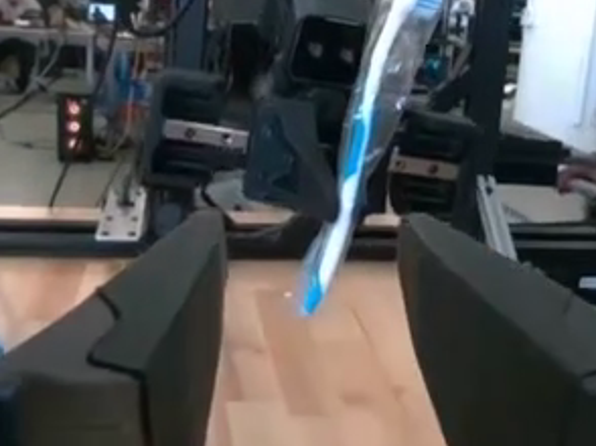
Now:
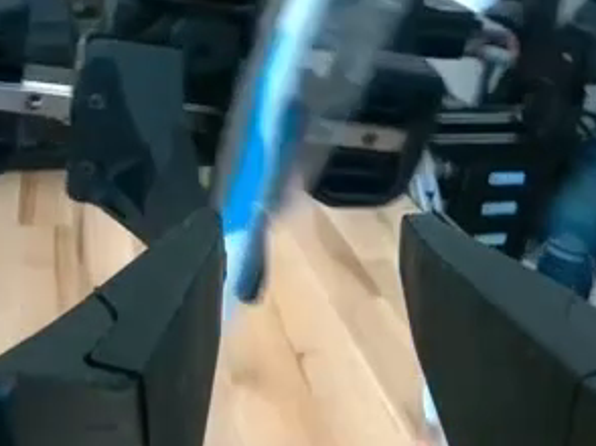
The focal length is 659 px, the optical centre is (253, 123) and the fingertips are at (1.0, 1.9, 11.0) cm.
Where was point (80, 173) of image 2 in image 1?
[251, 179]
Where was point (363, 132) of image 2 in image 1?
[428, 165]
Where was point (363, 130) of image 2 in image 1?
[428, 163]
